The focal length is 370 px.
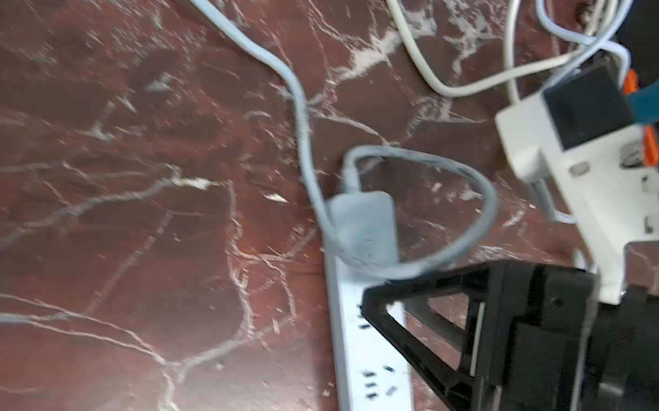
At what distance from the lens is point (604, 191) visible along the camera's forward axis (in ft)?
0.533

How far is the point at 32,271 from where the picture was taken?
6.82 inches

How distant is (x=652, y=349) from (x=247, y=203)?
20.0 centimetres

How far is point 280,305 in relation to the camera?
0.237 m

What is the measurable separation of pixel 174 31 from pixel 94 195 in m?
0.103

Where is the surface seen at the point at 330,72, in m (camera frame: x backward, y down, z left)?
(-0.273, -0.089, 0.001)

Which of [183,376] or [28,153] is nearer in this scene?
[28,153]

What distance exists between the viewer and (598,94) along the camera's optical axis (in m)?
0.164

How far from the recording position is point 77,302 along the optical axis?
0.595 ft

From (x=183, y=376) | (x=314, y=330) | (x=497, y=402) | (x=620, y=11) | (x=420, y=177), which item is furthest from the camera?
(x=620, y=11)

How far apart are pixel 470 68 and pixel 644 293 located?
24.3 centimetres

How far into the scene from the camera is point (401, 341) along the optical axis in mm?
182

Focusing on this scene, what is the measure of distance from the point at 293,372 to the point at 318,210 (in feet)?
0.340

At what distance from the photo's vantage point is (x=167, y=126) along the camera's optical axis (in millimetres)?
214

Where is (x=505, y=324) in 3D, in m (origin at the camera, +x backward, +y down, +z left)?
(-0.142, 0.043, -0.066)

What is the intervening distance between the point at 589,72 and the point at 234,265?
0.198m

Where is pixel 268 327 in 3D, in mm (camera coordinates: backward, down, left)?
(-232, 75, 40)

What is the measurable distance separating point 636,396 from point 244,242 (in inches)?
7.61

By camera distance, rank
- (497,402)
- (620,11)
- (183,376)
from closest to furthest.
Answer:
(497,402) → (183,376) → (620,11)

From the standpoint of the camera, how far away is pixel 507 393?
0.137 metres

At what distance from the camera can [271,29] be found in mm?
253

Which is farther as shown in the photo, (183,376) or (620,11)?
(620,11)
